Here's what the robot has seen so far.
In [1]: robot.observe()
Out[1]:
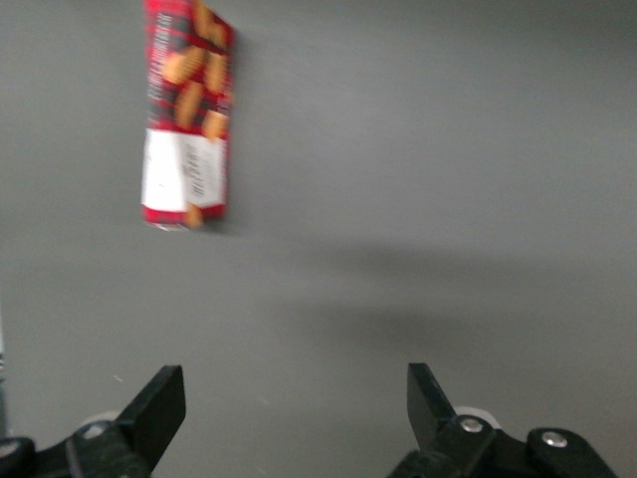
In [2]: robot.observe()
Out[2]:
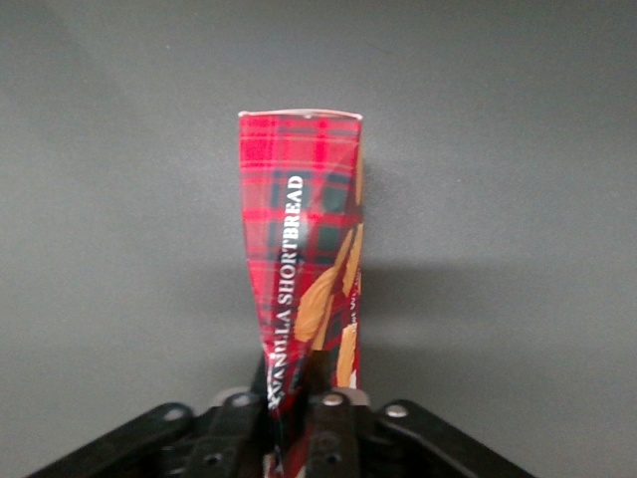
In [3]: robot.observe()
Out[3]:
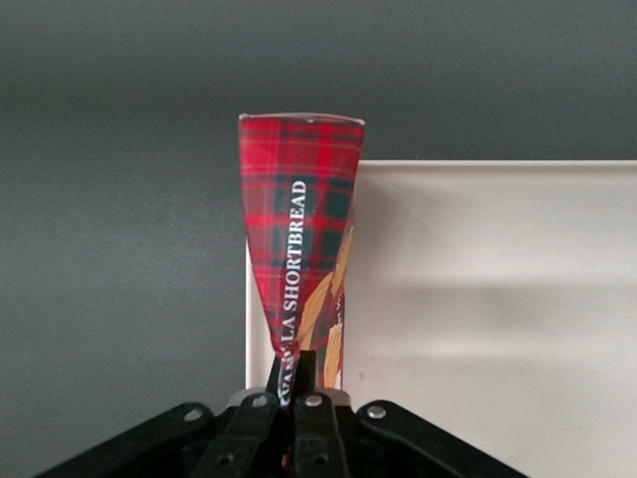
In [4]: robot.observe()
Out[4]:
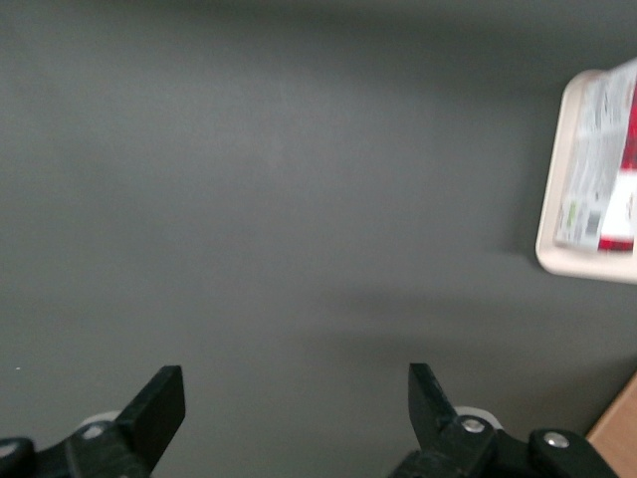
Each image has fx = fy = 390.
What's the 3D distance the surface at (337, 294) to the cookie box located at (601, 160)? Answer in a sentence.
Between the surface at (337, 294) and the cookie box located at (601, 160), the distance is 37.8 cm.
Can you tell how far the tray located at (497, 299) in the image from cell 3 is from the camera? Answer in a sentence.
The camera's distance to the tray located at (497, 299) in the image from cell 3 comes out to 23.5 cm.
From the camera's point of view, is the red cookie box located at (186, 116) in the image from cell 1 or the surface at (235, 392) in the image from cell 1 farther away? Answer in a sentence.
Between the surface at (235, 392) in the image from cell 1 and the red cookie box located at (186, 116) in the image from cell 1, the object deeper in the scene is the surface at (235, 392) in the image from cell 1.
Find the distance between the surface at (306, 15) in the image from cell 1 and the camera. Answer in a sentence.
Looking through the camera, the surface at (306, 15) in the image from cell 1 is about 41.8 cm away.
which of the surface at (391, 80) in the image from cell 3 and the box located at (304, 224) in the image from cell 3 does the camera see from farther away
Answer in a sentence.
Ranking the surface at (391, 80) in the image from cell 3 and the box located at (304, 224) in the image from cell 3 by depth, the farther comes out as the surface at (391, 80) in the image from cell 3.
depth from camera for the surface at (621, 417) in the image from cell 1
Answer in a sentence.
The depth of the surface at (621, 417) in the image from cell 1 is 46.8 cm.
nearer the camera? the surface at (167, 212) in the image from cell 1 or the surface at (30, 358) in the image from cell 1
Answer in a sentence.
Between the surface at (167, 212) in the image from cell 1 and the surface at (30, 358) in the image from cell 1, the one that comes first in depth is the surface at (167, 212) in the image from cell 1.
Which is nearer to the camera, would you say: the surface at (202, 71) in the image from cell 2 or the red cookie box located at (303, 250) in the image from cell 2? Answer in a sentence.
Of the surface at (202, 71) in the image from cell 2 and the red cookie box located at (303, 250) in the image from cell 2, the camera is closer to the red cookie box located at (303, 250) in the image from cell 2.
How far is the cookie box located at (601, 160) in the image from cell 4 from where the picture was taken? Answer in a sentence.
Looking through the camera, the cookie box located at (601, 160) in the image from cell 4 is about 47.4 cm away.
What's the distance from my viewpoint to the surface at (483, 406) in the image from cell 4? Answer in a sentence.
The surface at (483, 406) in the image from cell 4 has a depth from the camera of 57.4 cm.
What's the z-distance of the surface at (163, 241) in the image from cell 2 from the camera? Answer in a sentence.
The range from the camera to the surface at (163, 241) in the image from cell 2 is 24.0 cm.
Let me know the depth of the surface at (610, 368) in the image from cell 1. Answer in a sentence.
Looking through the camera, the surface at (610, 368) in the image from cell 1 is about 45.7 cm away.
